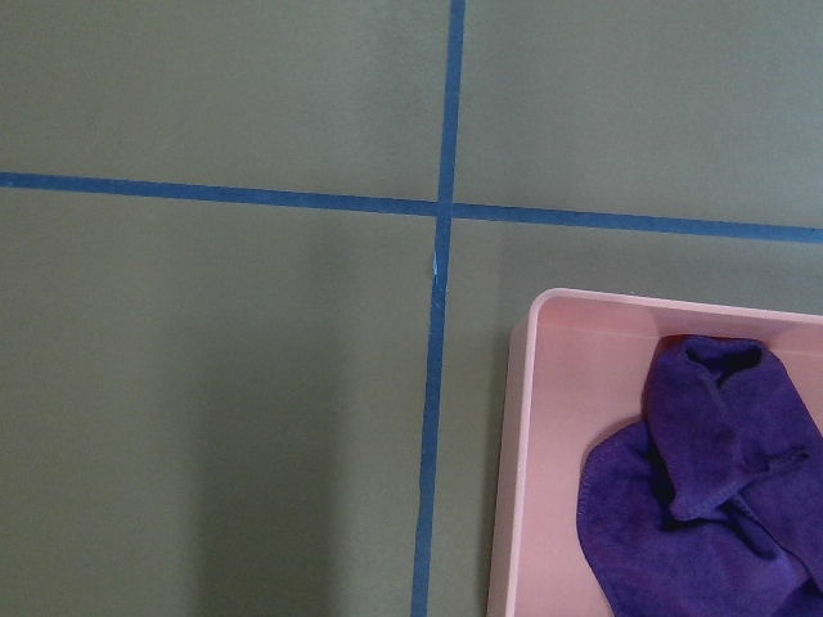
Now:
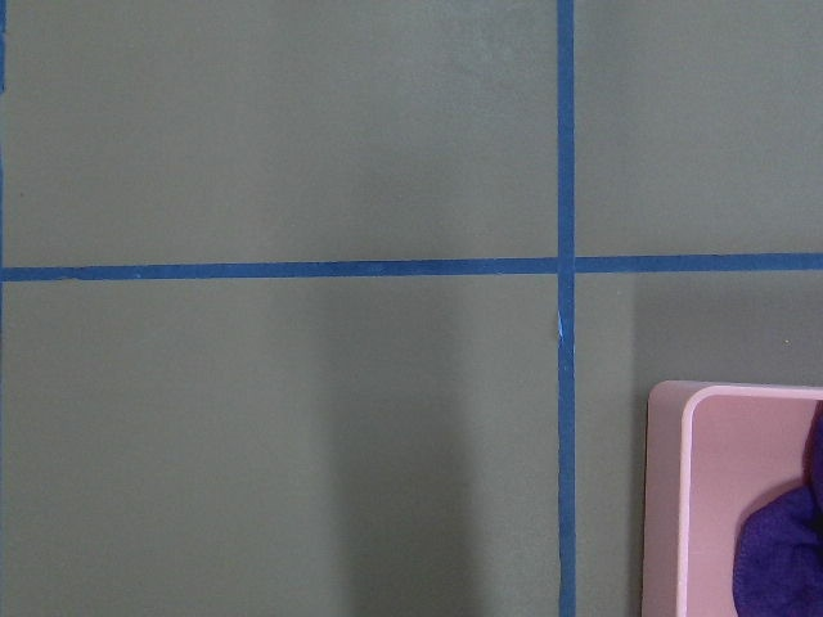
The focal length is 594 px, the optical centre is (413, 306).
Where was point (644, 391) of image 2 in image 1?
[507, 331]
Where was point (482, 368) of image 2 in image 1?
[359, 300]
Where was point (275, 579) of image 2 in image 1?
[125, 508]
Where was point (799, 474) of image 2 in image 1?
[638, 412]
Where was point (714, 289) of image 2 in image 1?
[573, 242]
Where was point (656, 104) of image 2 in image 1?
[533, 75]
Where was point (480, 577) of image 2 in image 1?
[340, 507]
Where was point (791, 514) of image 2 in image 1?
[629, 444]
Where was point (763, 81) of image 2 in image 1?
[622, 66]
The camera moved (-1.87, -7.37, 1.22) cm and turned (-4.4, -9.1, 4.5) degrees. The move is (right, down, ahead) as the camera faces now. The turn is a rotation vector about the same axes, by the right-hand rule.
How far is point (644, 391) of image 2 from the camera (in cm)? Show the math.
Same point in image 1: (507, 331)
Lens distortion: small
Without the rotation = (507, 331) rotated by (4.4, 9.1, -4.5) degrees = (607, 274)
Shift in y = 274 - 391 = -117 px
Pixels from centre = 274 - 306 = -32 px
Depth = (focal length * move down - pixels from centre * move ahead) / shift = (594 * (-7.37) - (-32) * 1.22) / (-117) = (-4377.78 - (-39.04)) / (-117) = -4338.74 / (-117) = 37.1 cm
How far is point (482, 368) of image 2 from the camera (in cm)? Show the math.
Same point in image 1: (359, 300)
Lens distortion: small
Without the rotation = (359, 300) rotated by (4.4, 9.1, -4.5) degrees = (451, 255)
Shift in y = 255 - 368 = -113 px
Pixels from centre = 255 - 306 = -51 px
Depth = (focal length * move down - pixels from centre * move ahead) / shift = (594 * (-7.37) - (-51) * 1.22) / (-113) = (-4377.78 - (-62.22)) / (-113) = -4315.56 / (-113) = 38.2 cm
